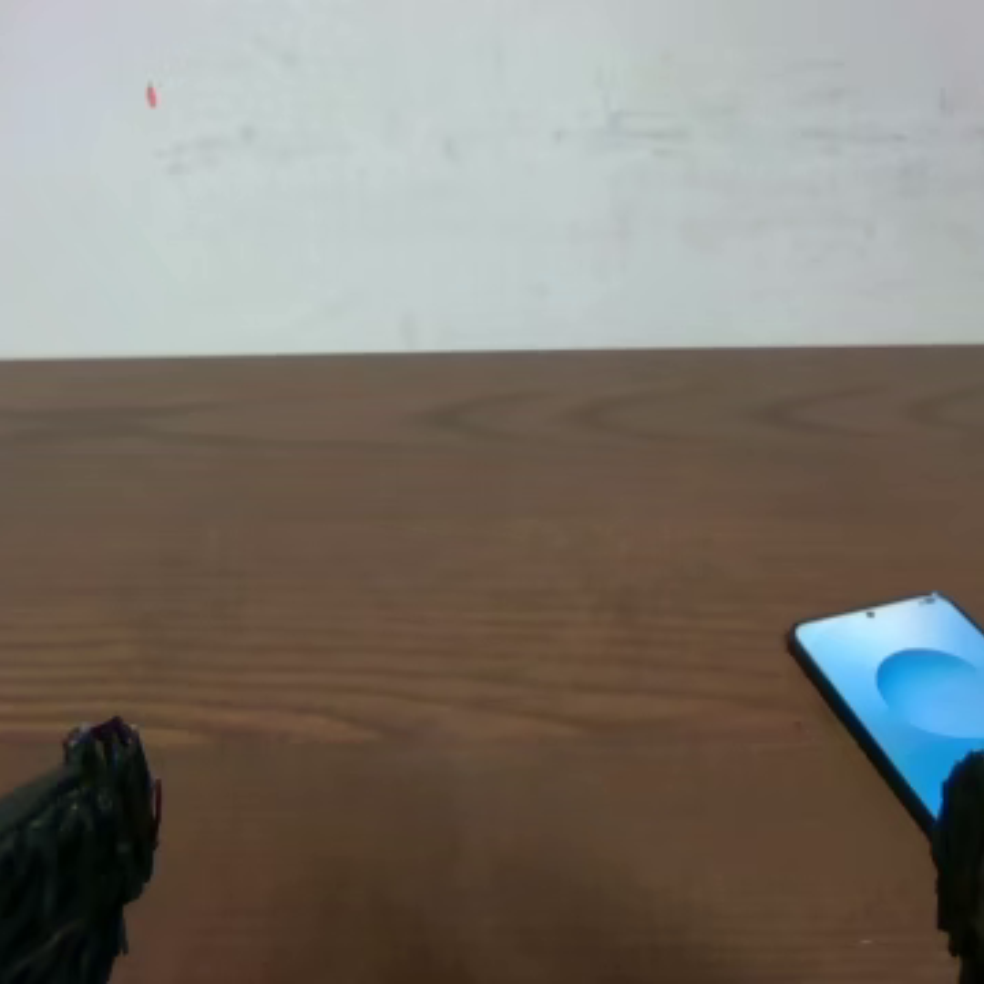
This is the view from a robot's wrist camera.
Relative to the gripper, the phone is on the right.
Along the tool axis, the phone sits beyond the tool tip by 7 in.
